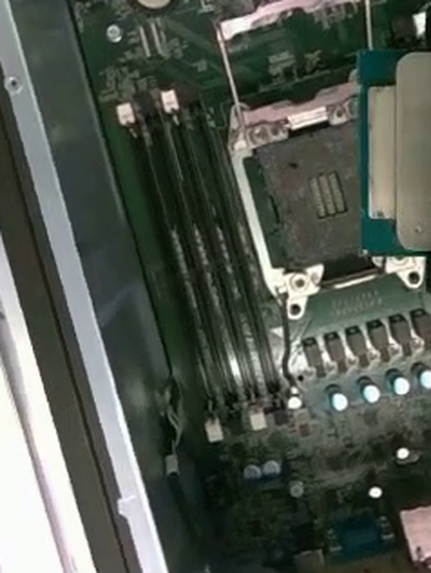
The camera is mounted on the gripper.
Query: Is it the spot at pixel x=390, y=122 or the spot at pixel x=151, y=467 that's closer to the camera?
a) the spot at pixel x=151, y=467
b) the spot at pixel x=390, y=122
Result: b
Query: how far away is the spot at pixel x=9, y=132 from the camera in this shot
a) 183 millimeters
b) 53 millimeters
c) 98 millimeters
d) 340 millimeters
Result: a
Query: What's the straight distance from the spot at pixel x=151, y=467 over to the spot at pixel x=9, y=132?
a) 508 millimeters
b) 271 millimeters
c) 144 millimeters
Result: c
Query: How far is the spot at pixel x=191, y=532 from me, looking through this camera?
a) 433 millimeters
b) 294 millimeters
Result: b
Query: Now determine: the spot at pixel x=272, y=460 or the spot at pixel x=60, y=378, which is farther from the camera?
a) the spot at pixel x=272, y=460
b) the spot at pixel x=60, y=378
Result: a
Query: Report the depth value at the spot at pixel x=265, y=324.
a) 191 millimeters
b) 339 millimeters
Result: b
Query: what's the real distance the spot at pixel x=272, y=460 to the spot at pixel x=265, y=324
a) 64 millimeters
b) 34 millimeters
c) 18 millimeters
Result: a
